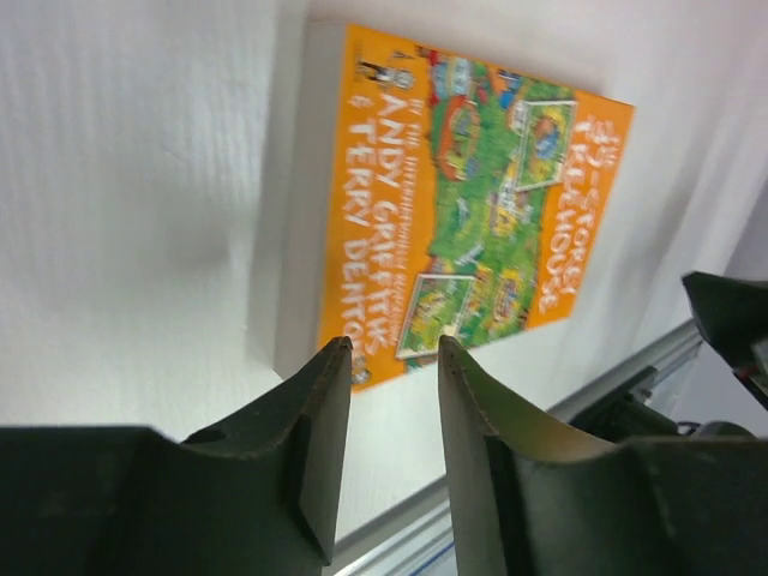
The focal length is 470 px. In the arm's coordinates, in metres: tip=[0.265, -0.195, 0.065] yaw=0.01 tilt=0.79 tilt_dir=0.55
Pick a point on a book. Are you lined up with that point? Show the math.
Book: pixel (454, 174)
Where the gripper would land if it went straight down: (339, 312)
Offset right in the picture ≈ 0.057 m
Offset up in the picture ≈ 0.039 m
Picture right, in the arm's axes = (cos(yaw), sin(yaw)) = (cos(0.01), sin(0.01)) = (1.000, 0.010)
Picture up, in the arm's axes = (-sin(yaw), cos(yaw)) = (-0.010, 1.000)
Move = offset right · picture right + offset up · picture up = 0.057 · (1.000, 0.010) + 0.039 · (-0.010, 1.000) = (0.057, 0.040) m
Goal = tip + move = (0.265, -0.195) + (0.057, 0.040) = (0.322, -0.155) m
Distance to move = √(0.057² + 0.040²) = 0.070 m
Lined up (within 0.02 m)? 0.070 ≥ 0.02, so no
